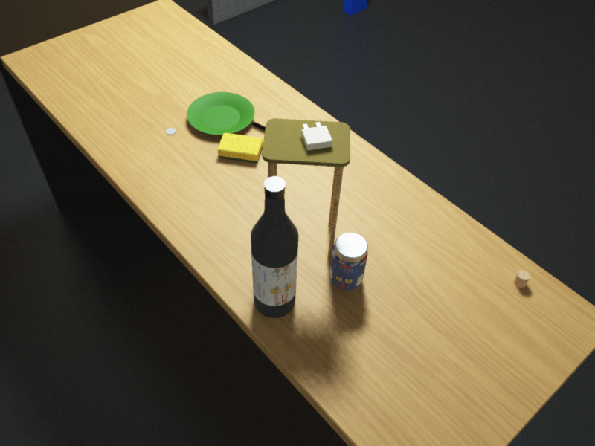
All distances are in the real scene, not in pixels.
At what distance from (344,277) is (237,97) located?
0.601 m

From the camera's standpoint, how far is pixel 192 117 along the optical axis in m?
1.357

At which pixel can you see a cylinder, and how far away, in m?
(521, 279), 1.064 m

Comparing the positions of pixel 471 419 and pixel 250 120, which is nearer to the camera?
pixel 471 419

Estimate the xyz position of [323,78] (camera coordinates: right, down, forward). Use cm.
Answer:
(11.7, -64.0, 254.0)

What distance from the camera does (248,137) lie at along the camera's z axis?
1297 millimetres

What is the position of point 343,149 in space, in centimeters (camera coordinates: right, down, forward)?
(7.4, -12.0, 92.9)

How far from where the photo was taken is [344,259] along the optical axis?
99.5cm

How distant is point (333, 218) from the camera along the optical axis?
101.6 cm

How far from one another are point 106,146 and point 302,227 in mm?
499

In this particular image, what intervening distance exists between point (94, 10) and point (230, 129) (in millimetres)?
627

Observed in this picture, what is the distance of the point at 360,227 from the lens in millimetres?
1168

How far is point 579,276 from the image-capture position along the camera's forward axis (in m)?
1.872

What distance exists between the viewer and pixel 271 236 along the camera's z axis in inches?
34.19

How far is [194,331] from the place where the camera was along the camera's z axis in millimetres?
1697

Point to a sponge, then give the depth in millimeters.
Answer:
(240, 148), 1272 millimeters

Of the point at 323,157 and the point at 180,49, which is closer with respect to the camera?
the point at 323,157

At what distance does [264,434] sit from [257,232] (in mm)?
825

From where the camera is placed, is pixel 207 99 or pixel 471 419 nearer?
pixel 471 419
